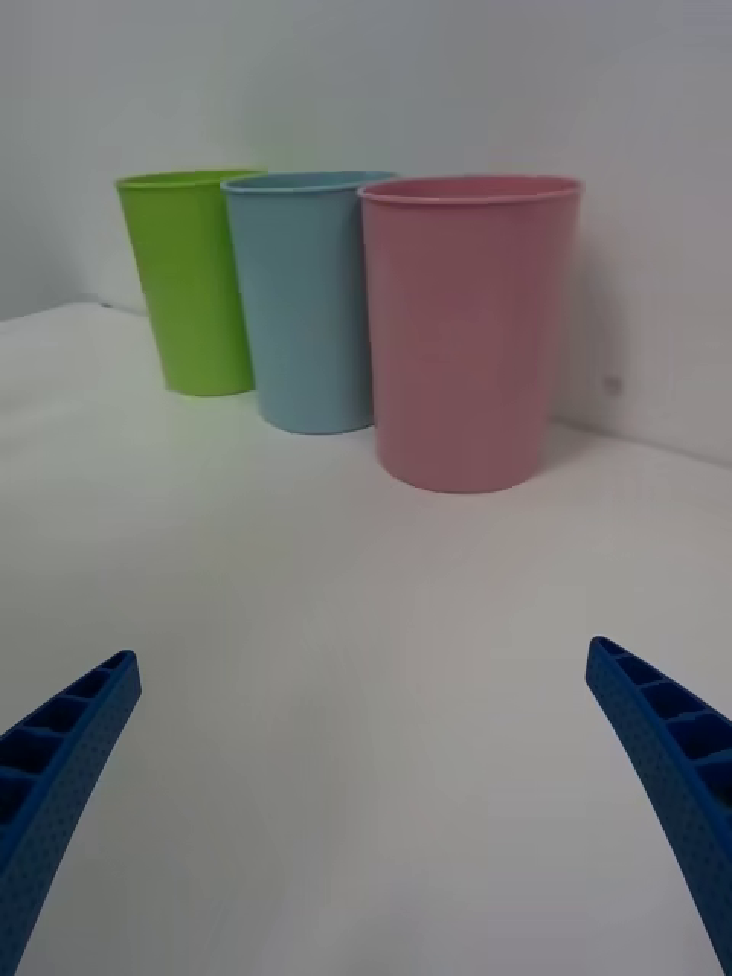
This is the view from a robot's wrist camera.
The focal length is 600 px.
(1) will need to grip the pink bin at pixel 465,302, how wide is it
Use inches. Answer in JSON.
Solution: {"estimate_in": 5.6}
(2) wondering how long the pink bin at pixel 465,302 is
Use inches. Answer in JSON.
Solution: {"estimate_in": 10.4}
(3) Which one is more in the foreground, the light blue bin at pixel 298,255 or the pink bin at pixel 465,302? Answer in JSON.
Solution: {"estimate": "pink bin"}
